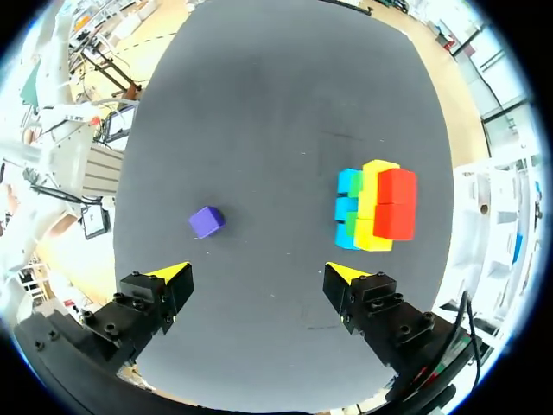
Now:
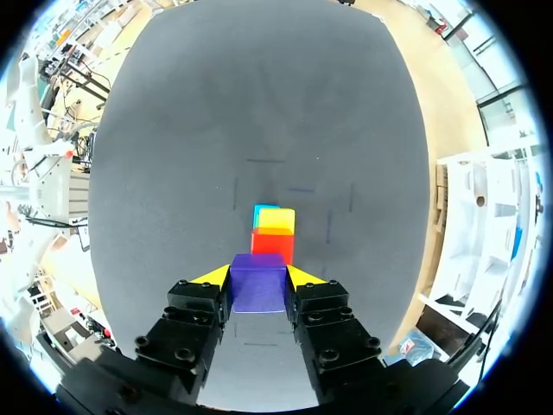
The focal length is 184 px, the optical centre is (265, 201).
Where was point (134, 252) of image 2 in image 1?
[184, 221]
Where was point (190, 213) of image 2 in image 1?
[274, 175]
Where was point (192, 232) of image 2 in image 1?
[274, 195]
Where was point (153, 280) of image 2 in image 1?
[207, 257]
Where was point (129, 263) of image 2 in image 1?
[172, 236]
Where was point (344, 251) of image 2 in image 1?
hidden
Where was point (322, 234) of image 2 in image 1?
hidden
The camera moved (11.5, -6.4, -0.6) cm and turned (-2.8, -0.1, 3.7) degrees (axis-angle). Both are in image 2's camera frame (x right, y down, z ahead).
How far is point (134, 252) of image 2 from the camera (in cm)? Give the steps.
In image 1: (184, 221)
Lens distortion: too large to triangulate
Estimated depth ≈ 24.9 cm
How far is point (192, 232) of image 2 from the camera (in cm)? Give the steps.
In image 1: (274, 195)
Lens distortion: too large to triangulate
Estimated depth ≈ 24.3 cm
